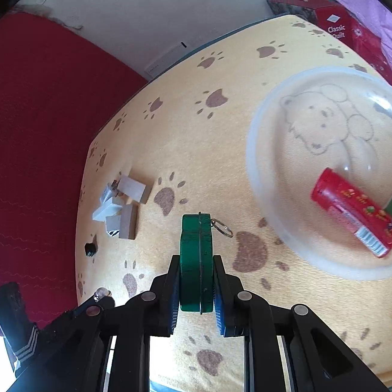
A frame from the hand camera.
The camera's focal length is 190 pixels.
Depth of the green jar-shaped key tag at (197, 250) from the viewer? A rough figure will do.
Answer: 0.10 m
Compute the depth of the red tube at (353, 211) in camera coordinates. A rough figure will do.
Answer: 0.11 m
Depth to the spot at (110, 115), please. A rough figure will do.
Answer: 0.84 m
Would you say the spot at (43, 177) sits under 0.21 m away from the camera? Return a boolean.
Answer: False
